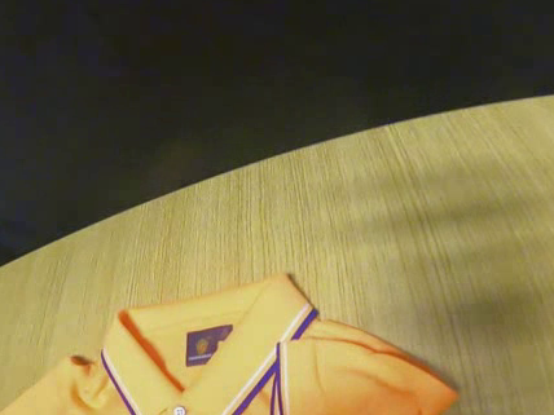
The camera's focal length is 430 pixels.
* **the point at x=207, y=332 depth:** 29.1cm
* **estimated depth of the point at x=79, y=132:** 35.4cm
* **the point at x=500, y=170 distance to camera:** 30.0cm
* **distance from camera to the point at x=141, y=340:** 30.4cm
